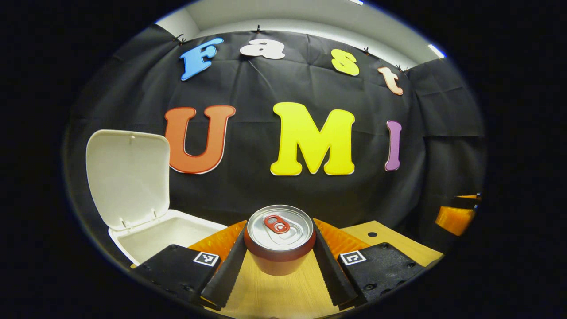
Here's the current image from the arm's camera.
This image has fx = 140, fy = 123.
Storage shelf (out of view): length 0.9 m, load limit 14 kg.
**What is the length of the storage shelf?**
The storage shelf is 0.9 m long.

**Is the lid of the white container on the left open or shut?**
The lid of the white container is open.

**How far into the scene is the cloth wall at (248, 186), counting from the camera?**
48.9 cm

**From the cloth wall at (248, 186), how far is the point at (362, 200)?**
52.7 cm

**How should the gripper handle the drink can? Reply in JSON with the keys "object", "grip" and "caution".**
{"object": "drink can", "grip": "hold it around the sides with light, even pressure", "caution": "keep it upright and avoid squeezing hard enough to dent it"}

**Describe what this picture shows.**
A fisheye view shows a gripper around a drink can, with an open white container to the left and colourful letters spelling "Fast UMI" on a black cloth behind.

